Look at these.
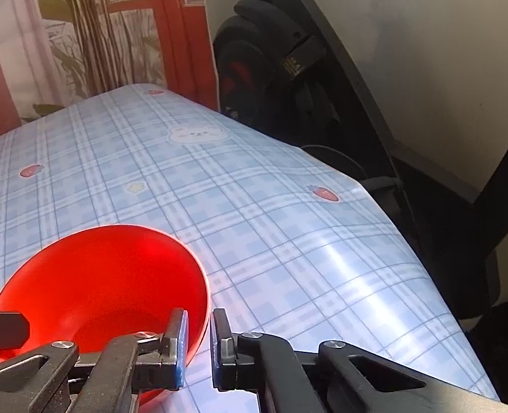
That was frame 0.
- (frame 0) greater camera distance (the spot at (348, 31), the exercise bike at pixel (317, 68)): spot at (348, 31)
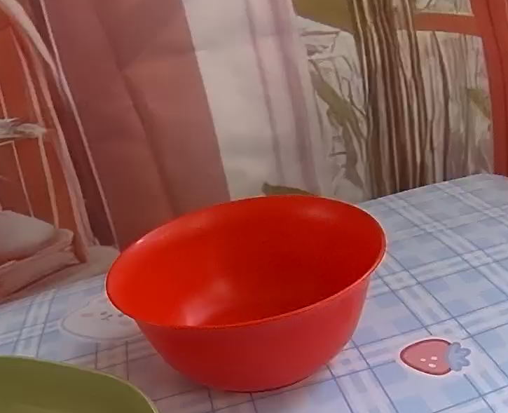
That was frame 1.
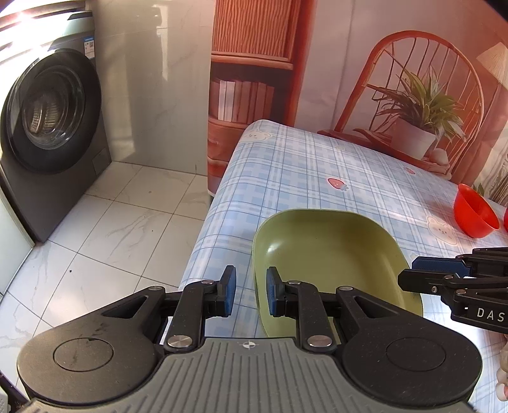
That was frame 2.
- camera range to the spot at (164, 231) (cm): 88.2
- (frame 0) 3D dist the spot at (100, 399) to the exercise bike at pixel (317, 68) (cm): 64.4
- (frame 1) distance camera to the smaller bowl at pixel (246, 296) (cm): 26.3
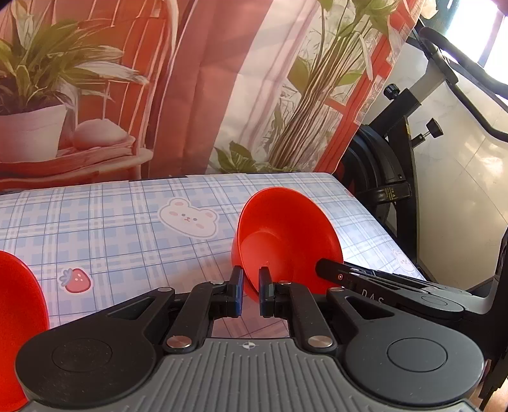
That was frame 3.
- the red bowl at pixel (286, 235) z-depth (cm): 25.1
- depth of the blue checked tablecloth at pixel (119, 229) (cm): 21.6
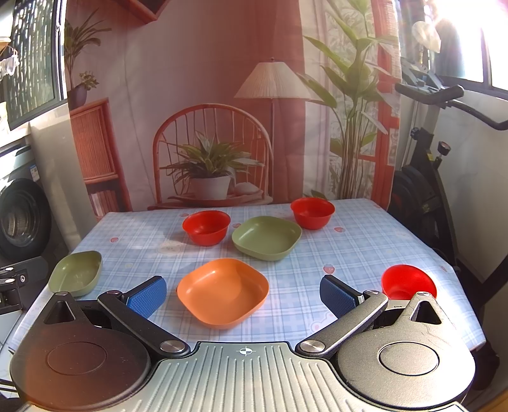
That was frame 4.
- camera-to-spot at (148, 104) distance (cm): 67.4
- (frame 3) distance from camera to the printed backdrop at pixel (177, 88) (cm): 32.1
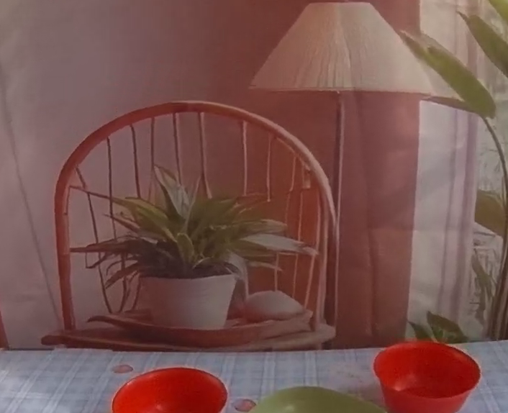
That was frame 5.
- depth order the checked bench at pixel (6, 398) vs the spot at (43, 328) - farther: spot at (43, 328)
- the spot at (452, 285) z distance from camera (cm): 78.7
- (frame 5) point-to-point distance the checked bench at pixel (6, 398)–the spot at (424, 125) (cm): 66.4
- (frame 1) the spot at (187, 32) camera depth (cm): 43.2
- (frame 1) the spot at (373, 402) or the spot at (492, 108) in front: spot at (373, 402)
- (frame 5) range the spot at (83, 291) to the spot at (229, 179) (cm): 29.0
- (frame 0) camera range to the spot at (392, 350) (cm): 19.4
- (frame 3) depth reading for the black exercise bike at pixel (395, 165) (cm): 61.2
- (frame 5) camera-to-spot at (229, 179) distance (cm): 74.8
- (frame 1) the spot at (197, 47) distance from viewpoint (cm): 43.9
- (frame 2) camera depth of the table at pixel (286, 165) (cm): 33.7
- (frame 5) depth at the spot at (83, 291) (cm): 80.5
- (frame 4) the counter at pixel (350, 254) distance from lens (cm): 50.4
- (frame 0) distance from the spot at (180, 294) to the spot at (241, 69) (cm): 73.7
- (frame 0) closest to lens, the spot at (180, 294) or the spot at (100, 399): spot at (100, 399)
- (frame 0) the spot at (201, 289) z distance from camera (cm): 15.9
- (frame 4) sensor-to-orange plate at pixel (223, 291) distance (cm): 43.1
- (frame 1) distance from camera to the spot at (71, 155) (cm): 44.1
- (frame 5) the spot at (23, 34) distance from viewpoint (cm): 69.7
